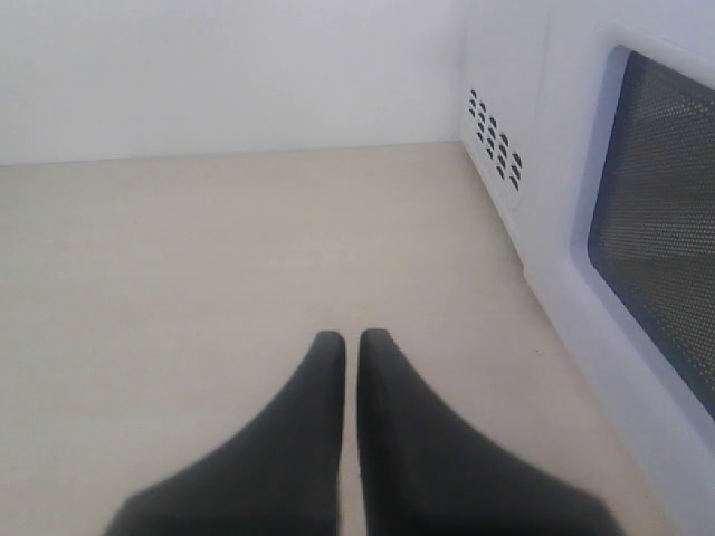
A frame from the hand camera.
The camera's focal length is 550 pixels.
**farther from camera: the point at column 75, row 520 than the point at column 430, row 269?
A) No B) Yes**
A) No

**Is the point at column 432, row 318 in front of the point at column 315, row 360, as seen from the camera?
A) No B) Yes**
A) No

**Tell me the distance between the camera and the point at column 483, row 237.
A) 0.256 metres B) 0.476 metres**
B) 0.476 metres

**What depth would a depth sensor at the camera report for the point at column 229, row 25?
A) 0.205 metres B) 0.126 metres C) 0.547 metres D) 0.335 metres**
C) 0.547 metres

**The point at column 38, row 223 — depth?
A) 0.284 metres B) 0.538 metres C) 0.150 metres D) 1.020 metres**
B) 0.538 metres

**what is distance between the point at column 483, row 237 and the point at column 315, row 360
A) 0.615 metres B) 0.957 metres C) 0.395 metres**
C) 0.395 metres

